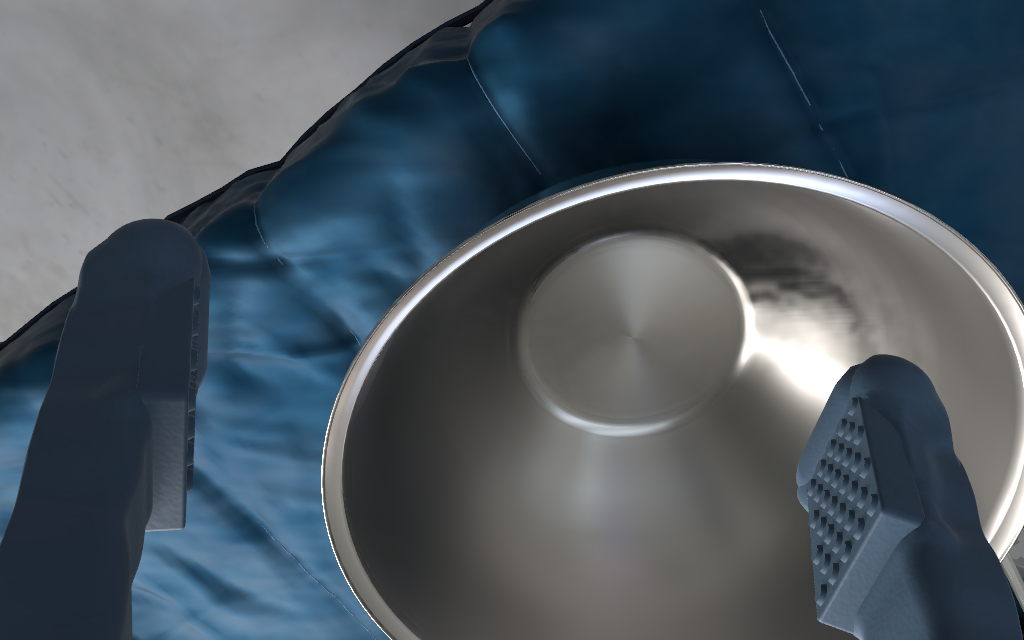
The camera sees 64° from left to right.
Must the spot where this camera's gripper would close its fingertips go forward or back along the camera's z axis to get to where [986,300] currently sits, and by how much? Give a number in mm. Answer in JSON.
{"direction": "forward", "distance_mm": 126}

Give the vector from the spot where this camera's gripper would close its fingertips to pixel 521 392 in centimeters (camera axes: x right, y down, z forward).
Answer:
(0.3, 3.0, 27.6)

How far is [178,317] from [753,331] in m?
0.335

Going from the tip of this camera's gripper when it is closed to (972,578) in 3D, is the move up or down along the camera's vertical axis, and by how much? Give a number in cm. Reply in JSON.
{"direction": "down", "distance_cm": 2.4}

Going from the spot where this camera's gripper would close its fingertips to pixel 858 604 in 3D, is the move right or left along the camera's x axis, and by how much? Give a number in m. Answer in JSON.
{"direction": "right", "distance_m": 0.044}

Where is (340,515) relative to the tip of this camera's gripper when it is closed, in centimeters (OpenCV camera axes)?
(-6.5, 6.5, 16.4)

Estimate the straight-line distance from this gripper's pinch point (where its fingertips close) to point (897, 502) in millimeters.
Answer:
59

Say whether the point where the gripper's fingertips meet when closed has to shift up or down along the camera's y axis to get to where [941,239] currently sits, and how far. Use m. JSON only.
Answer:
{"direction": "up", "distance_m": 0.031}

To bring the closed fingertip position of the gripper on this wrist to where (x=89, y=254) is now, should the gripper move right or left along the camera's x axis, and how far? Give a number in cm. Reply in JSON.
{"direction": "left", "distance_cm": 6.1}

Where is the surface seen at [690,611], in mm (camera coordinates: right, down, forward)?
(86, 141, 393)

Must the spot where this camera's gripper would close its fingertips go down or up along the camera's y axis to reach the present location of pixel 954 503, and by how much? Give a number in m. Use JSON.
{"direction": "down", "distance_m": 0.018}

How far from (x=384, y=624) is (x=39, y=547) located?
274mm

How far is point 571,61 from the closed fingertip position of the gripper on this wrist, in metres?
0.220

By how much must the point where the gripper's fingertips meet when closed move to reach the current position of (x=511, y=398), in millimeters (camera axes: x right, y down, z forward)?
(-2, 33, 272)

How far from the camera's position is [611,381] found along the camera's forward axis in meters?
0.416

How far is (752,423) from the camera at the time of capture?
0.410 m

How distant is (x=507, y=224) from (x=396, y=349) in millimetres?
101

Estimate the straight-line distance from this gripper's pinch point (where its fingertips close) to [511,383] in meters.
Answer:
0.272

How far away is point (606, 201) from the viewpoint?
341mm

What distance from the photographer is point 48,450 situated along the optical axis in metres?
0.082
